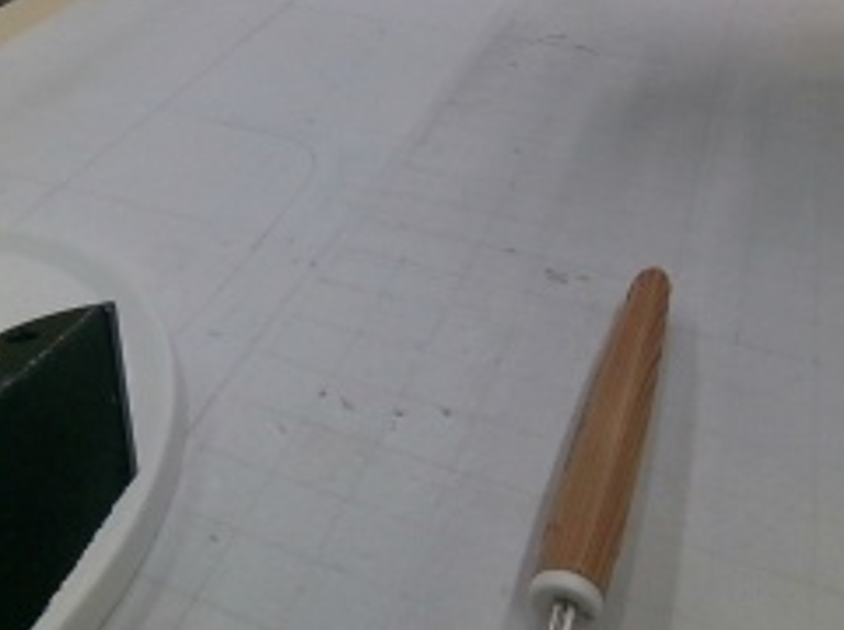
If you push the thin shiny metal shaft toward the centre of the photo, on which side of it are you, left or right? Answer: right
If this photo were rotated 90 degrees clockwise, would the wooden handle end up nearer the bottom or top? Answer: bottom
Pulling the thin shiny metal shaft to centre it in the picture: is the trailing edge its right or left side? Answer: right
